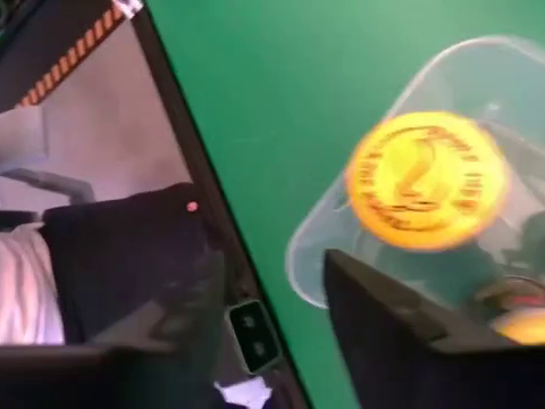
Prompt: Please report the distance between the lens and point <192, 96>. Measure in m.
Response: 0.312 metres.

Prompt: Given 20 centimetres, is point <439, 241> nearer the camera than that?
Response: Yes.

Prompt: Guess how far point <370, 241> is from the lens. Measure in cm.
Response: 24.5 centimetres.

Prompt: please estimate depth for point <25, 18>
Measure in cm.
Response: 41.8 centimetres.

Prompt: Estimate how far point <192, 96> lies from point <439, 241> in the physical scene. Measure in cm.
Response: 24.9 centimetres.

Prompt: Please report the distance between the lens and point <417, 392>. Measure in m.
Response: 0.064 metres.

